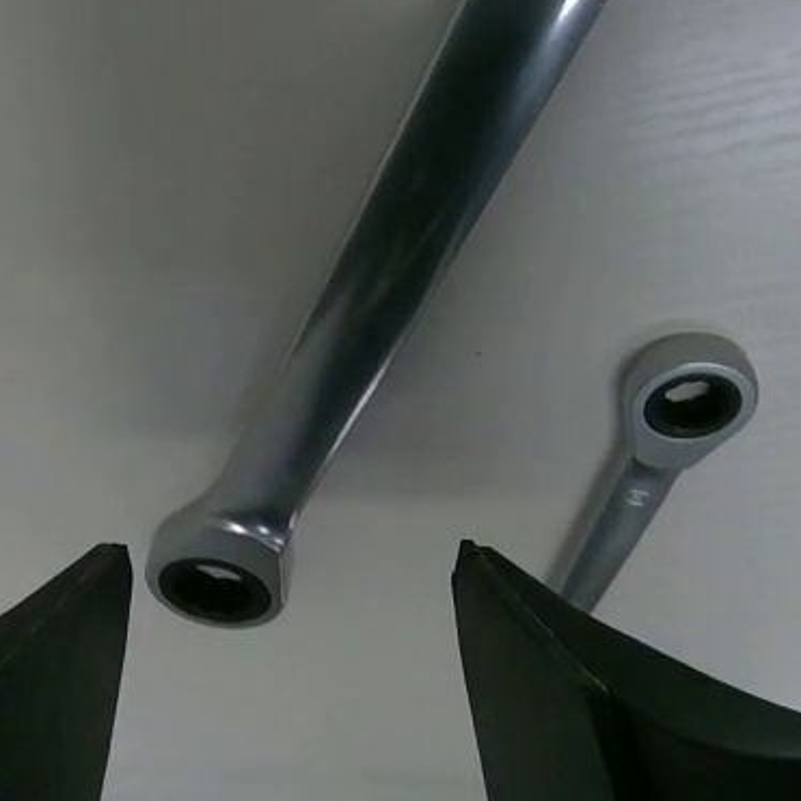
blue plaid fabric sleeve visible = Nope
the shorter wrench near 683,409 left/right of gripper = Right
